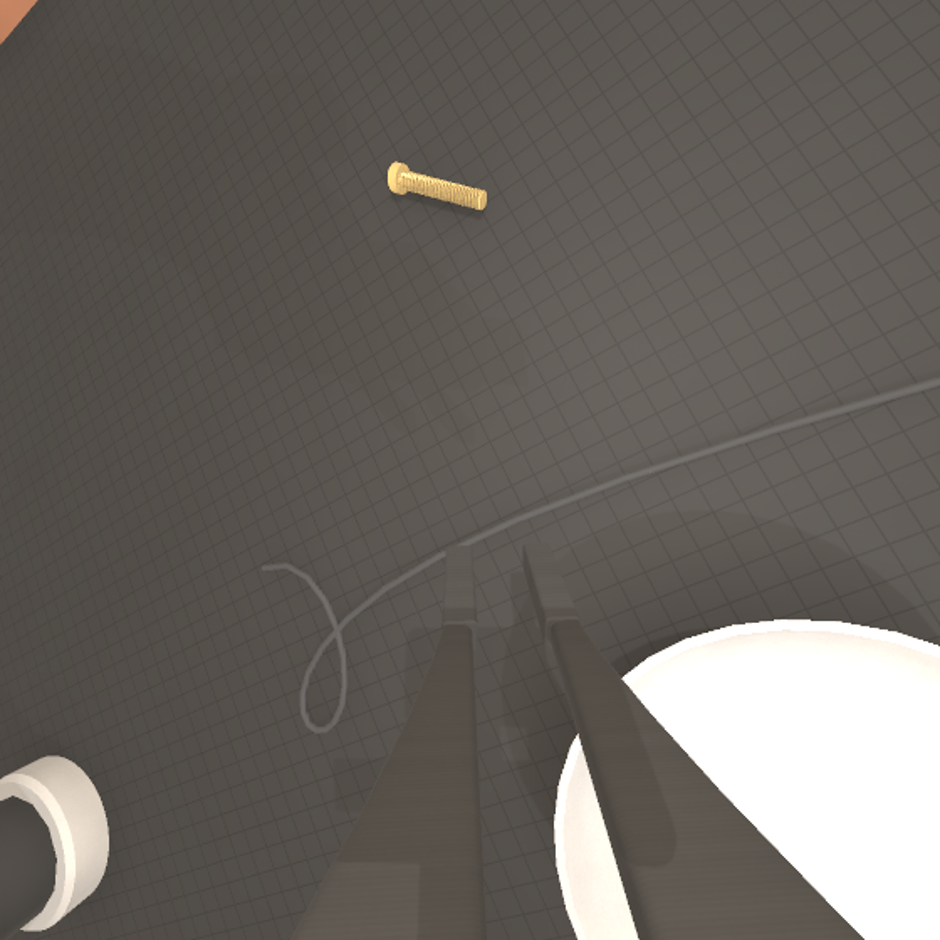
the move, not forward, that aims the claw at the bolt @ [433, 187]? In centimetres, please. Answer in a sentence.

The planar move that aligns the end effector with the bolt @ [433, 187] is 2.2 cm to the left and 13.0 cm up.

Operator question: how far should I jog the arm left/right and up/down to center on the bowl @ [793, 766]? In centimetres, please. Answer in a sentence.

In the plane normal to the approach direction, the tool must move to align with the bowl @ [793, 766] by 11.0 cm to the right and 8.5 cm down.

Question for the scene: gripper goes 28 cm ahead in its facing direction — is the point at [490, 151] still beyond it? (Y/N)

N

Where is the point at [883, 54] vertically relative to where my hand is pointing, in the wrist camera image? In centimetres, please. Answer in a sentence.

The TCP, moving up or down in the tool frame to center on the point at [883, 54], needs to go 16.4 cm up.

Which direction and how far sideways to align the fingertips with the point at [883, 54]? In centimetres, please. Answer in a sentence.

To line the gripper up with the point at [883, 54], it needs to move 14.8 cm to the right.

